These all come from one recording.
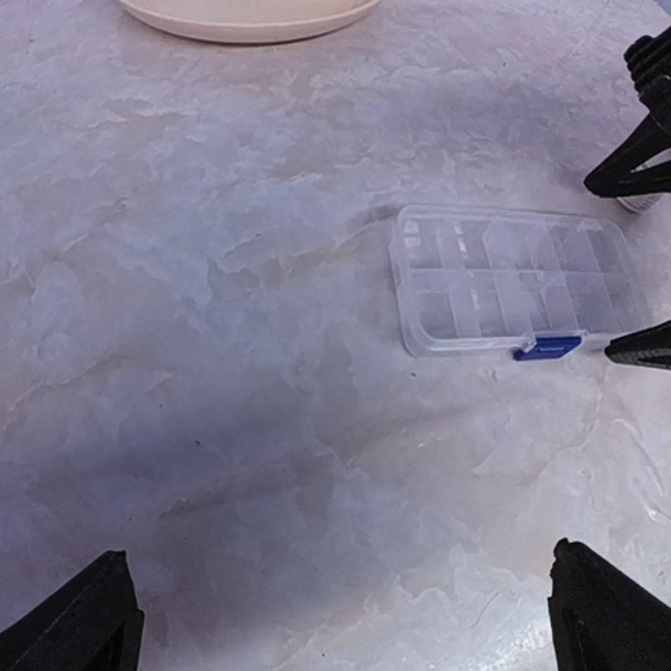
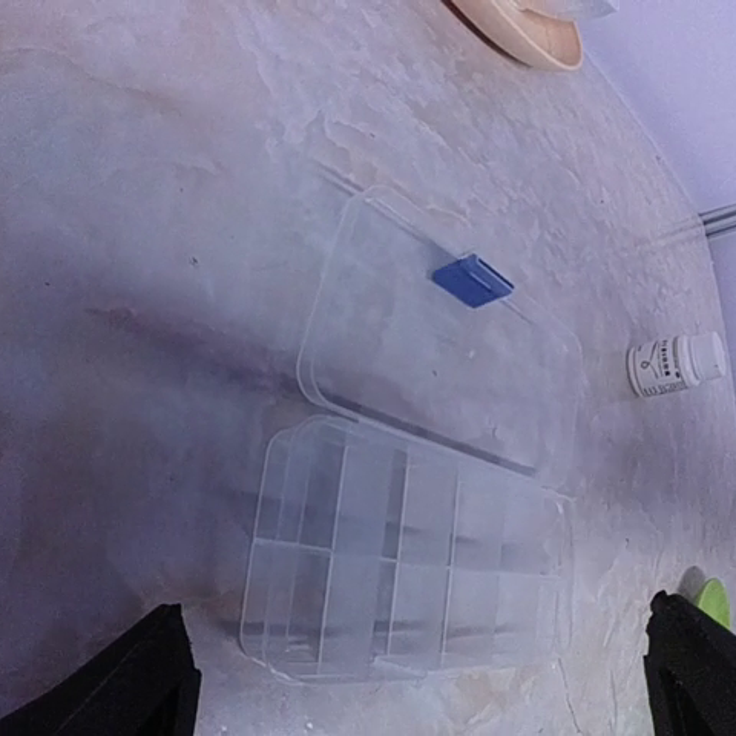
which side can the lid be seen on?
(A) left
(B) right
B
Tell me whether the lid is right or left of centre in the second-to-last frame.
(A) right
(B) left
A
